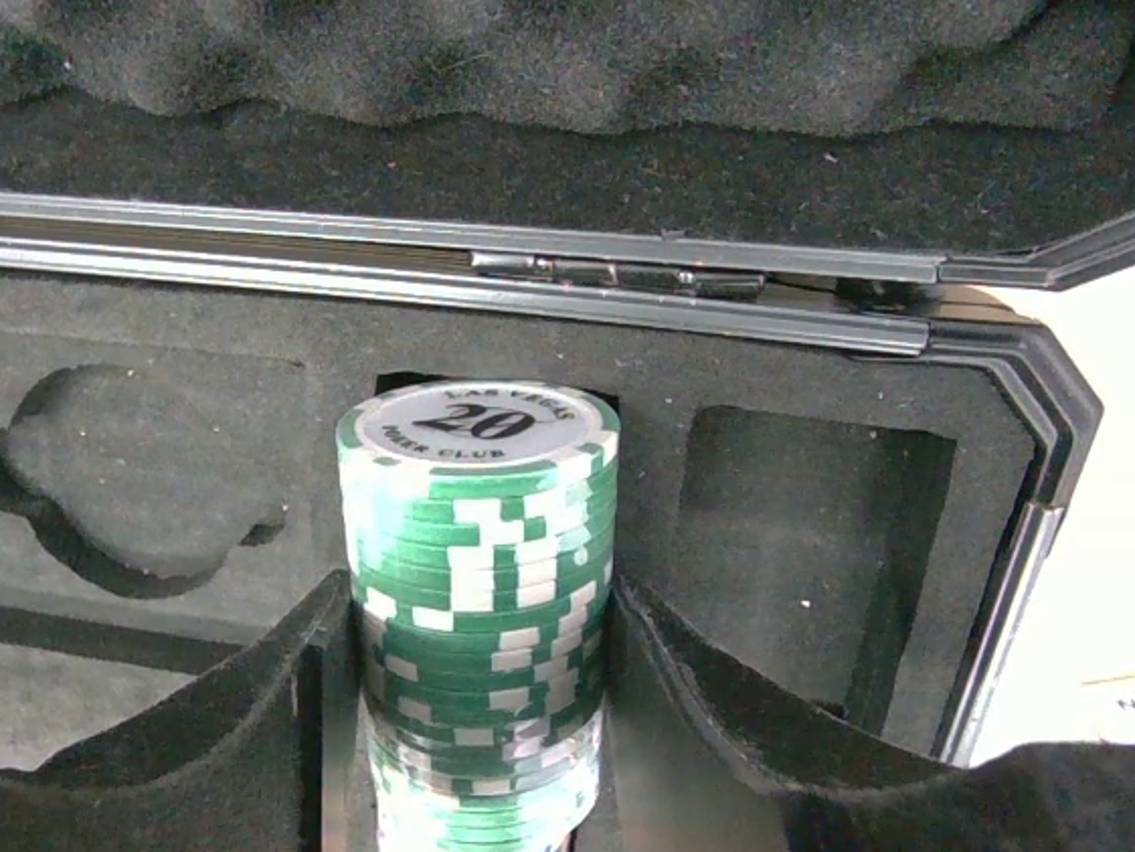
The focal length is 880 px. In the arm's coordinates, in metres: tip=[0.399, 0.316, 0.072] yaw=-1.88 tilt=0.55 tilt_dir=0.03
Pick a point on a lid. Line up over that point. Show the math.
Lid: at (1010, 140)
Going straight down, the gripper lands at: (484, 587)
Error right in the image ~ 0.071 m
Error up in the image ~ 0.071 m
Image right, in the arm's axes = (cos(yaw), sin(yaw)) = (cos(-1.88), sin(-1.88)) = (-0.304, -0.953)
Image up, in the arm's axes = (-sin(yaw), cos(yaw)) = (0.953, -0.304)
Move = error right * image right + error up * image up = 0.071 * (-0.304, -0.953) + 0.071 * (0.953, -0.304) = (0.046, -0.089) m
Goal = tip + move = (0.399, 0.316) + (0.046, -0.089) = (0.445, 0.227) m
Length of the move = sqrt(0.046**2 + (-0.089)**2) = 0.100 m
Lined up before the move (within 0.02 m)? 0.100 >= 0.02, so no
